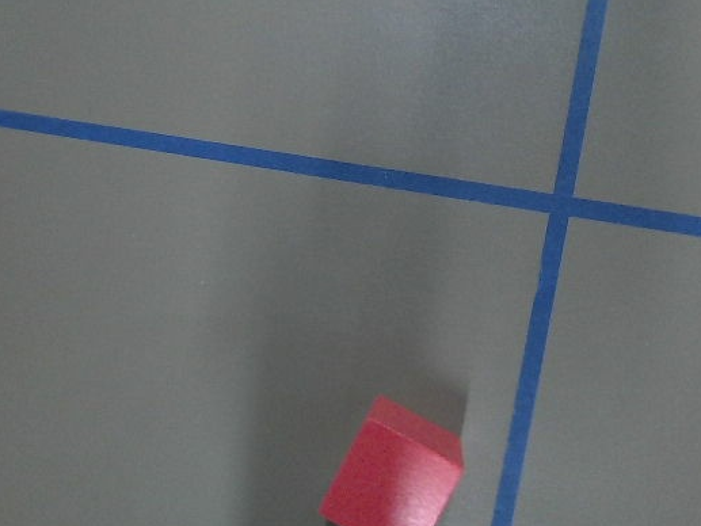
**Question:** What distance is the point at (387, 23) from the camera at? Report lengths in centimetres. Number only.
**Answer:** 31.9

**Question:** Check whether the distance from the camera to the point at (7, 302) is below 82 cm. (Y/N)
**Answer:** Y

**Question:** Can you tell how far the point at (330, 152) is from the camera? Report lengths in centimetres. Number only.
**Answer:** 32.1

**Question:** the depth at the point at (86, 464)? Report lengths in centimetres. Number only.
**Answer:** 33.6

